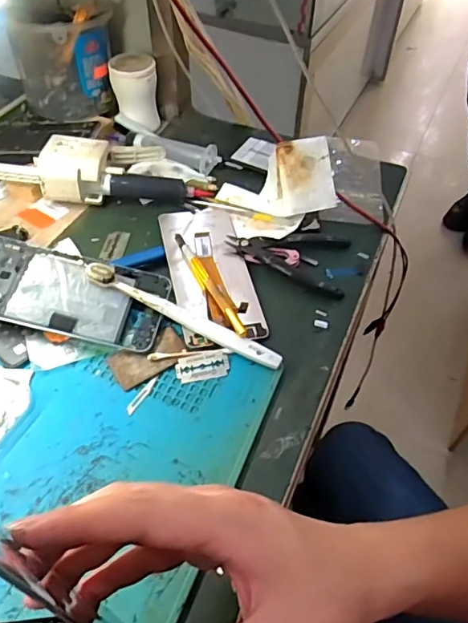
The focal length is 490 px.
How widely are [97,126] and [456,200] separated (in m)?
1.435

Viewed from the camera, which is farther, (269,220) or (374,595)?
(269,220)

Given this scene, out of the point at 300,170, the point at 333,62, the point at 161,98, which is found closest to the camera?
the point at 300,170

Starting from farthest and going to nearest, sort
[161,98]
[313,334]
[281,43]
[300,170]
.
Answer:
[281,43], [161,98], [300,170], [313,334]

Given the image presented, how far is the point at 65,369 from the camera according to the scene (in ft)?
1.340

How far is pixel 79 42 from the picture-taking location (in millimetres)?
548

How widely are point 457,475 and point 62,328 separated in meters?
1.052

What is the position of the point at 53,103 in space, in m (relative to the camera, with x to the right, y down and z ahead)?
(-0.216, -0.249, 0.591)

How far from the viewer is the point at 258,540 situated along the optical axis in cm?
20.8

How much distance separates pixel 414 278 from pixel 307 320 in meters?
1.420

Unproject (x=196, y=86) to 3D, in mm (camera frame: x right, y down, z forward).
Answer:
(-48, -288, 622)

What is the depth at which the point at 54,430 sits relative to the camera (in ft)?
1.233

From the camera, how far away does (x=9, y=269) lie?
17.18 inches

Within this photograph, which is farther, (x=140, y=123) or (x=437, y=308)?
(x=437, y=308)

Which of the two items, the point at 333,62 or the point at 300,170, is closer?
the point at 300,170

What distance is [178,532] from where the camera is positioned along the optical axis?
20.0cm

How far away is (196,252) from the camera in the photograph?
46.8 cm

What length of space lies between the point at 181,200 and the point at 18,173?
0.546 ft

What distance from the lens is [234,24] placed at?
1.178m

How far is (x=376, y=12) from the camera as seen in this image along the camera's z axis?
199.7 centimetres

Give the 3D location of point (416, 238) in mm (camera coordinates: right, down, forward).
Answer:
(649, -260, 1729)

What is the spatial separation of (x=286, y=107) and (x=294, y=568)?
1.196 m

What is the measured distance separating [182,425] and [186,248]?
0.170 m
